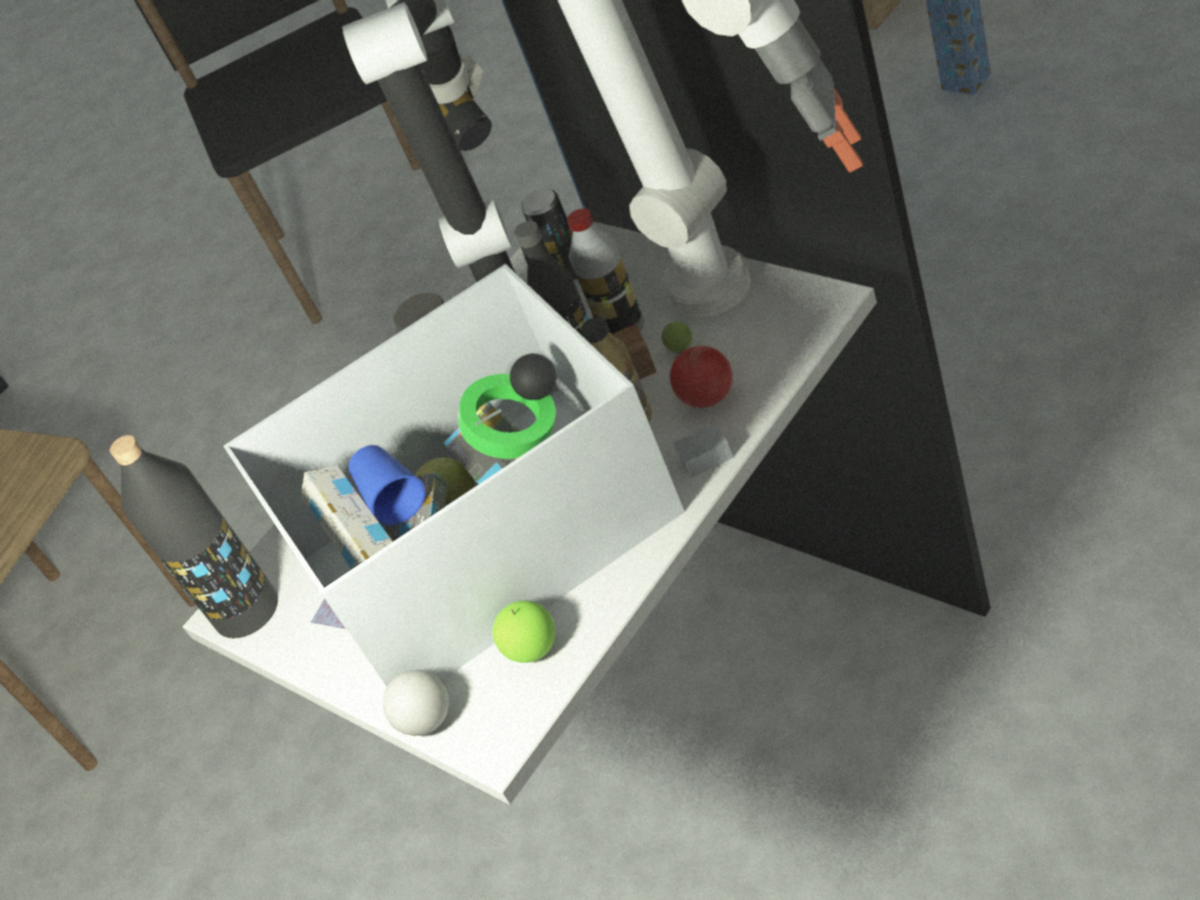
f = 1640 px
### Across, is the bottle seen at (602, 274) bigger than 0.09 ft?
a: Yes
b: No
a

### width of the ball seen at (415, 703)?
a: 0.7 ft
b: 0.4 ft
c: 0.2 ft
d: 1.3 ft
c

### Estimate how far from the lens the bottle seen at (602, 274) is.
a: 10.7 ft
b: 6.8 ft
b

